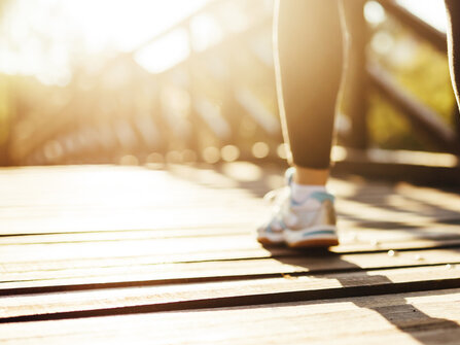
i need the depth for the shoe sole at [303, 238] Its depth is about 61.0 inches.
